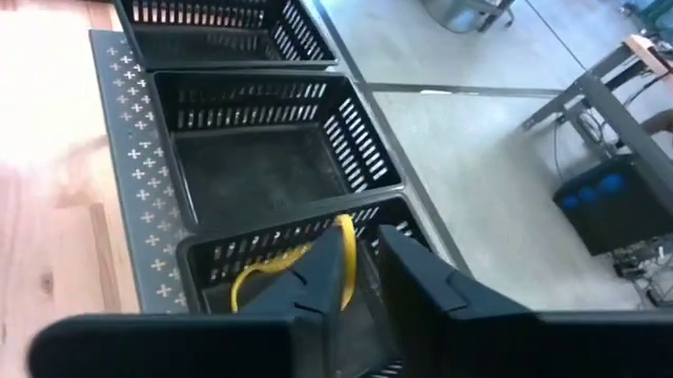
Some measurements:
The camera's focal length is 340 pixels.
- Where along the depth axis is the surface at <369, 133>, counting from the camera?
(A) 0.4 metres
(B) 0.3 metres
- B
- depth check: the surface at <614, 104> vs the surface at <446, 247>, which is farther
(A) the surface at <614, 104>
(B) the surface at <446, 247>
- A
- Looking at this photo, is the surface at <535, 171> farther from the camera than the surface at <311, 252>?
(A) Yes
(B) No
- A
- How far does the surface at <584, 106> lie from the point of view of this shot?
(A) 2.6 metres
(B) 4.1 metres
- A
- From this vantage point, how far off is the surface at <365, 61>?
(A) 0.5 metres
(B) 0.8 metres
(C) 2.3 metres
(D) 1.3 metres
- C
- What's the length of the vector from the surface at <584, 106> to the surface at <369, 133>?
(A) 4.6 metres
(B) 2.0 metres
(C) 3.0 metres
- C
